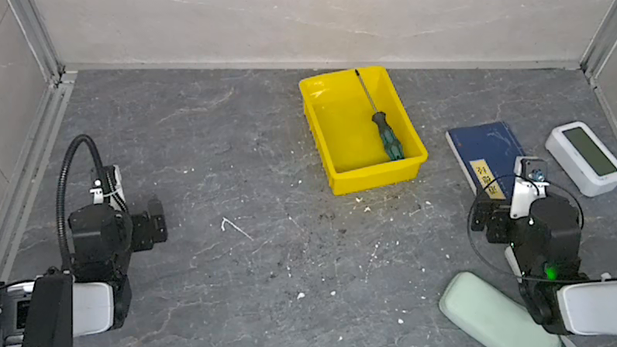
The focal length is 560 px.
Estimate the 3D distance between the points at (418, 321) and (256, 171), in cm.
38.9
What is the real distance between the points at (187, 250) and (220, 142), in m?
0.233
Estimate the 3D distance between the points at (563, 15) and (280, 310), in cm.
83.0
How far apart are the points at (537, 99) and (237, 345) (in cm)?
78.0
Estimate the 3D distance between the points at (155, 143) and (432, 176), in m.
0.536
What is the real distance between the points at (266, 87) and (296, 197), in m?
0.278
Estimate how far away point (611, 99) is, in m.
1.230
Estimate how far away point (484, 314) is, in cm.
85.9
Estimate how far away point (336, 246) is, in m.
0.963
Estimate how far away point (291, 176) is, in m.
1.056
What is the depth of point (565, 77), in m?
1.239
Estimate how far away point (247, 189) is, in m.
1.041
